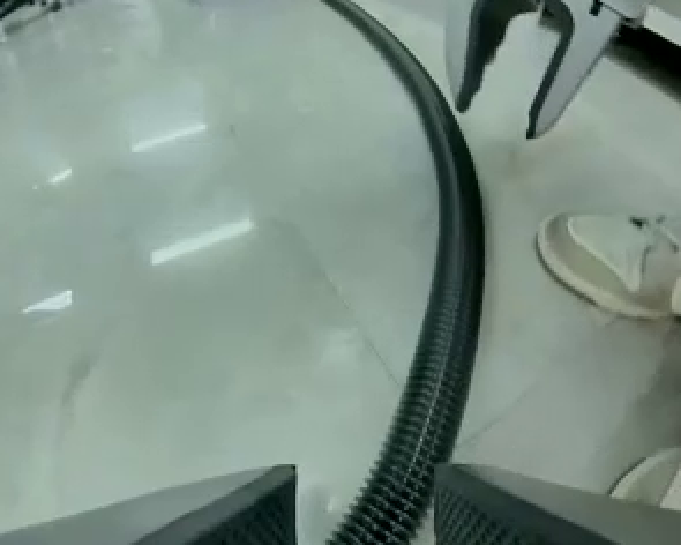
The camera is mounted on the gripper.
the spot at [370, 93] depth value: 461 mm.
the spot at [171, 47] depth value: 648 mm.
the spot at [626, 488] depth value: 144 mm.
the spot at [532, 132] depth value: 209 mm.
